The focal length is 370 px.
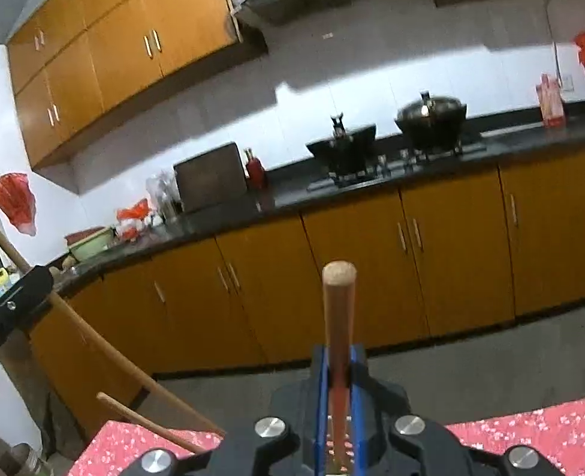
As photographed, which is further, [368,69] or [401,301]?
[368,69]

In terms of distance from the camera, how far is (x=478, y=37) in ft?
4.807

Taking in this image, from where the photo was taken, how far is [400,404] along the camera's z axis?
81mm

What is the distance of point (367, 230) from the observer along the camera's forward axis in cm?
134.4

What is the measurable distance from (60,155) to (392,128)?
2.056 m

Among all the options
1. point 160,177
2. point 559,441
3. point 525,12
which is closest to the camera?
point 559,441

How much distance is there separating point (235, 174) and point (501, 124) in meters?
1.412

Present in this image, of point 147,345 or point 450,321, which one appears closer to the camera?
point 450,321

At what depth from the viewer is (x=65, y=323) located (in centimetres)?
146.8

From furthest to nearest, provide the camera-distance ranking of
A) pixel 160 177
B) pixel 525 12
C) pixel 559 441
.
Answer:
pixel 160 177
pixel 525 12
pixel 559 441

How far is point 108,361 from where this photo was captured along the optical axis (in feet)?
5.402

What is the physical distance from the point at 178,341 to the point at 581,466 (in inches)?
70.33

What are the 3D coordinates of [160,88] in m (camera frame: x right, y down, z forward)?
(-0.695, -0.772, 1.716)

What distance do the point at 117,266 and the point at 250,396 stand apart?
0.912 metres

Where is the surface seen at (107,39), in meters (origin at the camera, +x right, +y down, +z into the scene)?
(-0.994, -1.040, 1.551)

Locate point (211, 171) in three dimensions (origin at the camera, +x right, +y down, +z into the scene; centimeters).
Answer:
(-44.9, -36.9, 198.9)

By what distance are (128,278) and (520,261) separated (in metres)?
1.773

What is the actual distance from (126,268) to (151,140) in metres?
0.830

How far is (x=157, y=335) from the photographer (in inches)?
70.30

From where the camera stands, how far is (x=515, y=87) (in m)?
1.486

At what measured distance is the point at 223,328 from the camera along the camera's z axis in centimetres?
165.7

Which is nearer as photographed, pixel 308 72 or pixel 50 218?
pixel 308 72

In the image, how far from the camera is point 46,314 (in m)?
1.381
